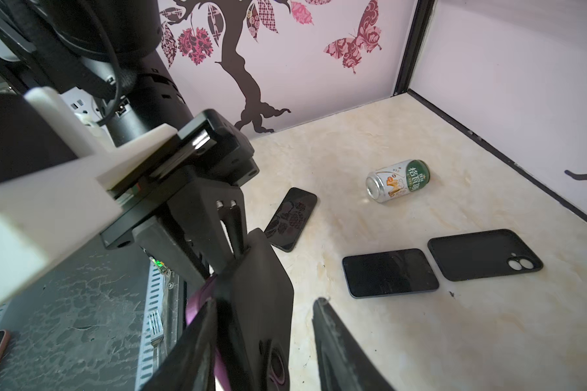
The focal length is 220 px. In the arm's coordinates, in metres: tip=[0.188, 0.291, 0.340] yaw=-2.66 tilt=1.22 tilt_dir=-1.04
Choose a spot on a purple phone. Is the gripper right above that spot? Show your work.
Purple phone: at (198, 297)
Where the gripper would land: (271, 331)
Offset right in the image ≈ -0.030 m
Offset up in the image ≈ 0.007 m
Image right, in the arm's axes = (cos(yaw), sin(yaw)) = (cos(-2.66), sin(-2.66)) = (-0.886, -0.463)
Image up, in the arm's axes = (-sin(yaw), cos(yaw)) = (0.463, -0.886)
Move = offset right · image right + offset up · image up = -0.030 · (-0.886, -0.463) + 0.007 · (0.463, -0.886) = (0.030, 0.008) m
Target = tip + move = (0.188, 0.291) + (0.030, 0.008) = (0.218, 0.299) m
Distance to move = √(0.030² + 0.008²) = 0.031 m
Lined up (within 0.02 m)? 0.031 ≥ 0.02, so no
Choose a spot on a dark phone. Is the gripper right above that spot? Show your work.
Dark phone: at (389, 272)
Where the gripper would land: (271, 331)
Offset right in the image ≈ 0.187 m
Offset up in the image ≈ 0.130 m
Image right, in the arm's axes = (cos(yaw), sin(yaw)) = (cos(-2.66), sin(-2.66)) = (-0.886, -0.463)
Image up, in the arm's axes = (-sin(yaw), cos(yaw)) = (0.463, -0.886)
Move = offset right · image right + offset up · image up = 0.187 · (-0.886, -0.463) + 0.130 · (0.463, -0.886) = (-0.105, -0.202) m
Target = tip + move = (0.188, 0.291) + (-0.105, -0.202) = (0.083, 0.089) m
Distance to move = √((-0.105)² + (-0.202)²) = 0.228 m
Lined up (within 0.02 m)? 0.228 ≥ 0.02, so no
